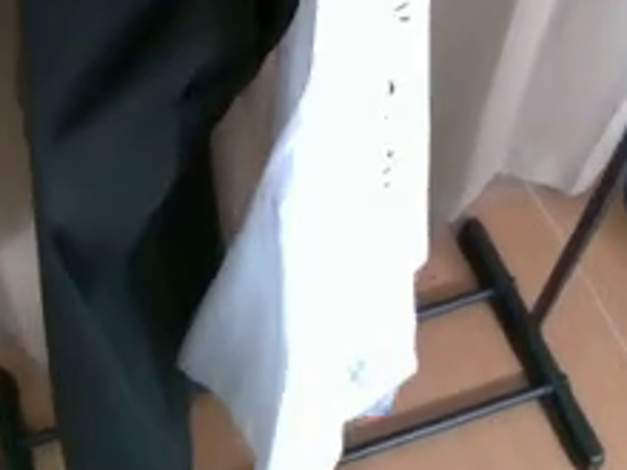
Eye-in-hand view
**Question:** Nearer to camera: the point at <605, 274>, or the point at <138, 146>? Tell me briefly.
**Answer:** Going with the point at <138, 146>.

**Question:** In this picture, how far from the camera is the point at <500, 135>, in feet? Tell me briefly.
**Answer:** Roughly 4.2 ft from the viewpoint.

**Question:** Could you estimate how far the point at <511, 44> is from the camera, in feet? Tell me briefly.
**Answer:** Around 3.6 ft.

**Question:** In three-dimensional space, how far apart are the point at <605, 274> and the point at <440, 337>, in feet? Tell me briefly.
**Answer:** ~0.9 ft

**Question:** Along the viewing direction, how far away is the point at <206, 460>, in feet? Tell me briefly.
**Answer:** Approximately 4.4 ft.

